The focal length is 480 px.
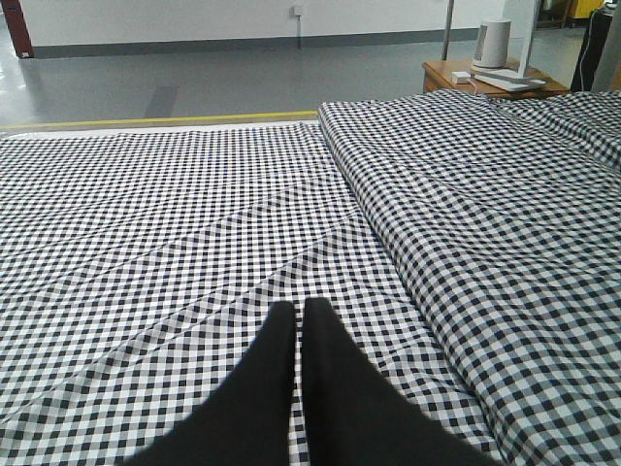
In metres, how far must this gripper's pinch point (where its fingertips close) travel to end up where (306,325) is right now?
0.02

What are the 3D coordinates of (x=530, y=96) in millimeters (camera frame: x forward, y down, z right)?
(1650, -397, 785)

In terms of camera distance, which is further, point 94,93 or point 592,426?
point 94,93

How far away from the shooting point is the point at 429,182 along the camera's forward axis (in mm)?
937

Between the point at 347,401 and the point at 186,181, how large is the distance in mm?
1120

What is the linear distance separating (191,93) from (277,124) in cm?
222.0

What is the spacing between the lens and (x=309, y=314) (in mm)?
105

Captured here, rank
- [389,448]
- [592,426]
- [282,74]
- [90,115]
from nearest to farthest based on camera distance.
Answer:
[389,448] → [592,426] → [90,115] → [282,74]

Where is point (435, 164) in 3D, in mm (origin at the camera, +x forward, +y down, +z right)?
(1023, -102, 286)

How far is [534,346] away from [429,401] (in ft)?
0.47

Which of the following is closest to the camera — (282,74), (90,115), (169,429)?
(169,429)

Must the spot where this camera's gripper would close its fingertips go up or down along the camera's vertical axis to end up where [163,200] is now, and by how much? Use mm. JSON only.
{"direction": "up", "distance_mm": 57}

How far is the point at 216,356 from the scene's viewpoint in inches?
26.52

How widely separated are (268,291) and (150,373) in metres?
0.22

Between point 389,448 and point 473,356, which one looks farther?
point 473,356

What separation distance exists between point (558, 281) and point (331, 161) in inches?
26.04

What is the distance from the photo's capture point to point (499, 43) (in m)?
1.83

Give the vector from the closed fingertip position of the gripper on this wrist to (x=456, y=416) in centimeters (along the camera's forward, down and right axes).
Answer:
(46.3, 21.7, 18.8)

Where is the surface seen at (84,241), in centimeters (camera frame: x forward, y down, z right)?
(93.6, 5.6, -42.2)

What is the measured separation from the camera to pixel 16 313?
0.76 metres

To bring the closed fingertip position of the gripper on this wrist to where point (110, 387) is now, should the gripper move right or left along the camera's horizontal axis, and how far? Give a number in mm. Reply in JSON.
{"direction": "left", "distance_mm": 249}

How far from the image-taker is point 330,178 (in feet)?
3.73

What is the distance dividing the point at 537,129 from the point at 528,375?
759mm

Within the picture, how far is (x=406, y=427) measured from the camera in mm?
66

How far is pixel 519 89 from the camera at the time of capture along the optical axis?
166.1 centimetres

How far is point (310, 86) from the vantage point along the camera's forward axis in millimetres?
3567

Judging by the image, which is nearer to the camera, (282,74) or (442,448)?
(442,448)
